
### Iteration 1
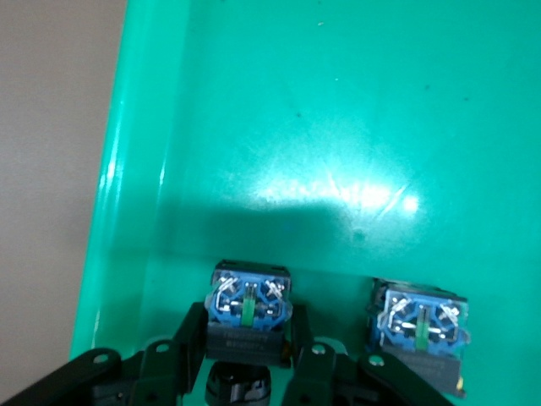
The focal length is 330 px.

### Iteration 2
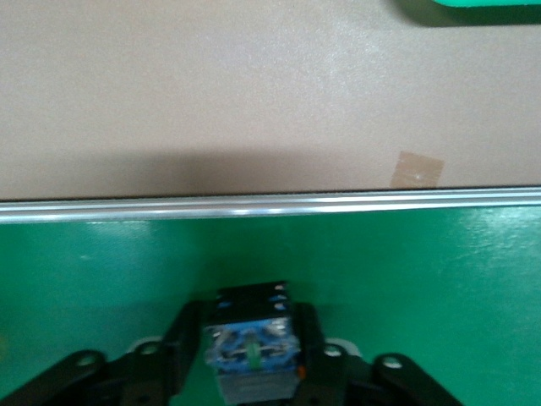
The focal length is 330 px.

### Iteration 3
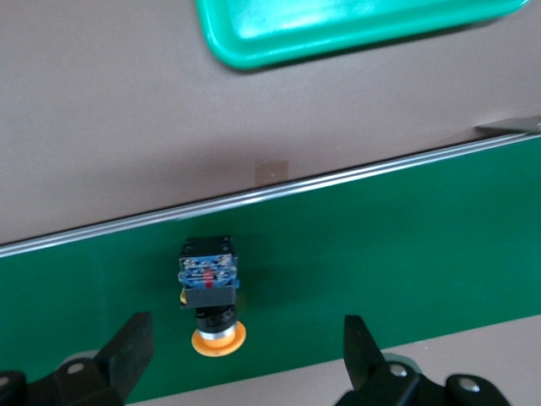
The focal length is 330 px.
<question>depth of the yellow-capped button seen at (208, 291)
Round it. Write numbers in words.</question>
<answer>nineteen centimetres</answer>
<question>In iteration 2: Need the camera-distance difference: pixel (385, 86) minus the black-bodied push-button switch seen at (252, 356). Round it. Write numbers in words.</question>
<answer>six centimetres</answer>
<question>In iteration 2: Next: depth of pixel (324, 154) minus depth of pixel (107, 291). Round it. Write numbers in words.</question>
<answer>five centimetres</answer>
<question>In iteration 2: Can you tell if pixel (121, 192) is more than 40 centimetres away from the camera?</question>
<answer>no</answer>
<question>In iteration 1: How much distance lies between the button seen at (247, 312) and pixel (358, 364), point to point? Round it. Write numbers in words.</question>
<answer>five centimetres</answer>
